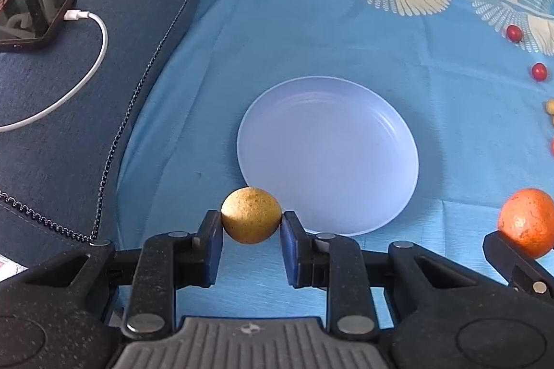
### Left or right: which way does the phone travel to reach the blue cloth near x=461, y=86 in this shot?
Right.

### On the image's horizontal axis, does the orange fruit near x=528, y=218 fall left or right of the small yellow fruit near x=251, y=214?
Right.

### So the gripper opens to 5.1 centimeters. Is the small yellow fruit near x=251, y=214 too wide for it?
Nope.

### Relative to where the blue cloth near x=461, y=86 is, is the orange fruit near x=528, y=218 closer to the lens or farther from it?
Closer.

### Looking at the picture, is the blue cloth near x=461, y=86 down or up from the orange fruit near x=528, y=218? Just say which.
Up.

### Using the phone as the baseline, is the blue cloth near x=461, y=86 farther from the camera or closer to it?
Farther.

### Hey, can you tell me whether the blue cloth near x=461, y=86 is closer to the camera or farther from it than the small yellow fruit near x=251, y=214?
Farther.

